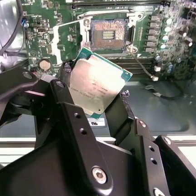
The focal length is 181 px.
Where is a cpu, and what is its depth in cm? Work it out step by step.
Position in the image: (99, 87)
Endpoints: (70, 71), (115, 96)
Apparent size = √((115 - 70)² + (96 - 71)²) = 51 px
True size ≈ 4.3 cm
Distance from the camera = focal length · true size / apparent size = 181 · 4.3 / 51 = 15.3 cm
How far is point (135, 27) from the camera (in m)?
0.292
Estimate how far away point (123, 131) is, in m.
0.128
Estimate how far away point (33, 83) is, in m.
0.105
